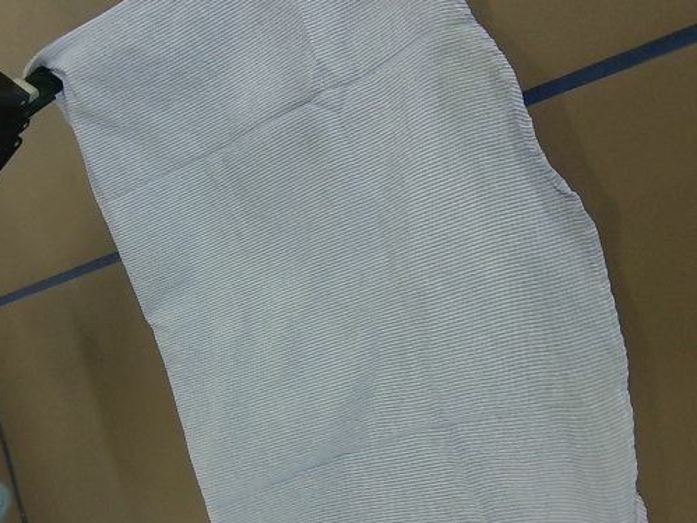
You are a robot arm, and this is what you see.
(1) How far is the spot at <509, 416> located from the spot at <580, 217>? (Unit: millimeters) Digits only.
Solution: 136
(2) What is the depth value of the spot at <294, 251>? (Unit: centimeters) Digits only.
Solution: 49.4
